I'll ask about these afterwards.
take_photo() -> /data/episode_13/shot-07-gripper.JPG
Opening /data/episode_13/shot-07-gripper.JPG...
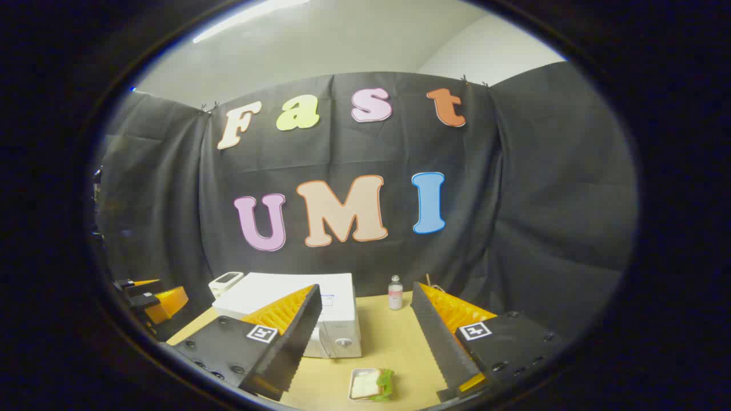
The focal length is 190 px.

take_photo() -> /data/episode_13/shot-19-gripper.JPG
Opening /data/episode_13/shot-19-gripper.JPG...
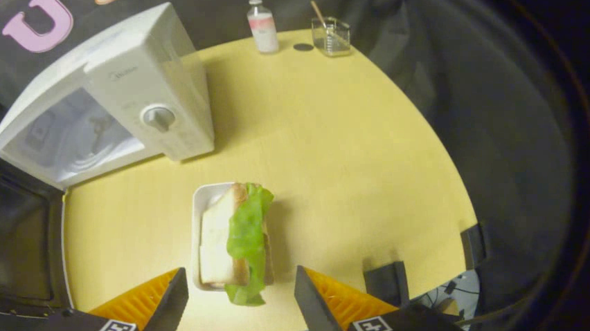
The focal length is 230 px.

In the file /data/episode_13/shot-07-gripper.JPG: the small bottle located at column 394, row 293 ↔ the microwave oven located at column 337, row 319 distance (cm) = 38
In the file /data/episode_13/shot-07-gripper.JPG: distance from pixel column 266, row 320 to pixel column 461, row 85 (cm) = 134
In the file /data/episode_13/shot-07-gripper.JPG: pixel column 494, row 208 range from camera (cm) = 79
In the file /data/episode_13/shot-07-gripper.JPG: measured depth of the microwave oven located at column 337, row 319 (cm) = 36
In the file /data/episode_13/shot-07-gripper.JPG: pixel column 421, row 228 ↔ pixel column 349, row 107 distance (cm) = 73
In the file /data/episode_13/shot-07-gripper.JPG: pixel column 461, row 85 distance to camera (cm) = 75
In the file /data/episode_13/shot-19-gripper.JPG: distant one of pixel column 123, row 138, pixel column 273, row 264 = pixel column 123, row 138
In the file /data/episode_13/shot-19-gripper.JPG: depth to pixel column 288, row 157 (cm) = 36
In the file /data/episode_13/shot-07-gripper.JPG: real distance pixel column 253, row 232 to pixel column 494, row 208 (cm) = 123
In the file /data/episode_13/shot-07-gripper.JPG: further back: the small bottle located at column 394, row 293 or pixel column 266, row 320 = small bottle located at column 394, row 293
